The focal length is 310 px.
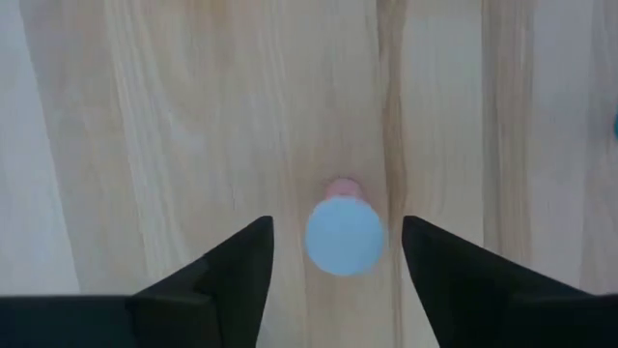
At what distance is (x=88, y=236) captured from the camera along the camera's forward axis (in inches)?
7.09

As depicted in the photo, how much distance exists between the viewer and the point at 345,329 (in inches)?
6.69

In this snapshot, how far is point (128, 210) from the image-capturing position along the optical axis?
0.572ft

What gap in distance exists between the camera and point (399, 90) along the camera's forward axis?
148 mm

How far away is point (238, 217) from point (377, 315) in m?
0.090

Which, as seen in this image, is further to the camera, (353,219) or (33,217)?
(33,217)

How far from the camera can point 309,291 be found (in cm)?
16.9

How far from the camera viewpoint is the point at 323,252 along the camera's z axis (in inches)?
3.97

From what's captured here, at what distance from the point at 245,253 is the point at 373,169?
0.093 m

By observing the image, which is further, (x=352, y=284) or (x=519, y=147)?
(x=352, y=284)

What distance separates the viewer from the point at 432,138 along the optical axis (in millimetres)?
149

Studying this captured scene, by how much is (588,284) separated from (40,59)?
305 mm

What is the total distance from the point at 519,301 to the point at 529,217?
11.6 cm

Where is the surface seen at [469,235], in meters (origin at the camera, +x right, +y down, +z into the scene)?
(0.078, 0.029, 0.154)

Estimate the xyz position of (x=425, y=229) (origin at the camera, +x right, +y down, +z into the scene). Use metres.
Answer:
(0.034, 0.015, 0.092)

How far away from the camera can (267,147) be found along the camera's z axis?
0.159 meters

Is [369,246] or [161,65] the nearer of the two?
[369,246]
